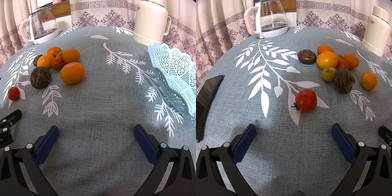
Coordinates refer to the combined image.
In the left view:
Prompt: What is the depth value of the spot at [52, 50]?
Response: 190mm

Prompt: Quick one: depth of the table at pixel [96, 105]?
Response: 128mm

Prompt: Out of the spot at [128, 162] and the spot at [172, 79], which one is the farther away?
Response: the spot at [172, 79]

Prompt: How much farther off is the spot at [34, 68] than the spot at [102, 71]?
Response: 30mm

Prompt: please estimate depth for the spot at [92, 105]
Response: 129mm

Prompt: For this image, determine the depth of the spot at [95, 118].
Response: 117mm

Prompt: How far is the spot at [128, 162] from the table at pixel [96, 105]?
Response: 85mm

